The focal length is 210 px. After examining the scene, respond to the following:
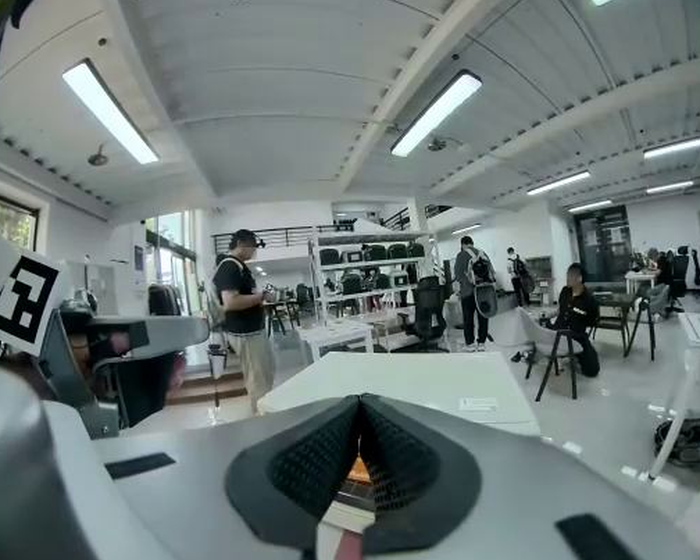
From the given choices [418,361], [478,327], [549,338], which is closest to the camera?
[418,361]

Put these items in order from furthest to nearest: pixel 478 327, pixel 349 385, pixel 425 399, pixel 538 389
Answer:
pixel 478 327 > pixel 538 389 > pixel 349 385 > pixel 425 399

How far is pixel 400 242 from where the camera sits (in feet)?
11.196

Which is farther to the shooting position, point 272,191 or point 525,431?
point 272,191

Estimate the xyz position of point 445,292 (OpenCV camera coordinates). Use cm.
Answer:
(125.1, 15.9, 258.3)

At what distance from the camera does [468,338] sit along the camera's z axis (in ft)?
9.116

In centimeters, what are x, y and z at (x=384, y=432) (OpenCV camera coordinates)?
(1.5, 7.0, 8.1)

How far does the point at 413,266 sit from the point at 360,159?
72.07 inches

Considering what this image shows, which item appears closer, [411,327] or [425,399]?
[425,399]

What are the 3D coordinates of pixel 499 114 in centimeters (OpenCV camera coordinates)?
(170.1, -197.1, 174.8)

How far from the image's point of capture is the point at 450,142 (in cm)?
206.7

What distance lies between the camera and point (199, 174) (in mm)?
2071

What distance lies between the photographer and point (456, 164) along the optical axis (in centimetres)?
300.0

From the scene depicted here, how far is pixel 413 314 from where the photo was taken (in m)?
2.811

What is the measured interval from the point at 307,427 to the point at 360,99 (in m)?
2.431

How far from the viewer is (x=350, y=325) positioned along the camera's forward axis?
2013 mm

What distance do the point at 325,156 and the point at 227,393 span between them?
10.735ft

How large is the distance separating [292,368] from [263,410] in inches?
110.75

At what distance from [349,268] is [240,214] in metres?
3.218

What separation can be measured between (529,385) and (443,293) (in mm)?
1462

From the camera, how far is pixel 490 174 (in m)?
3.153

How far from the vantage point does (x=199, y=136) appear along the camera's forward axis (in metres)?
1.698

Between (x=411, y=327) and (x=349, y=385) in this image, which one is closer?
(x=349, y=385)
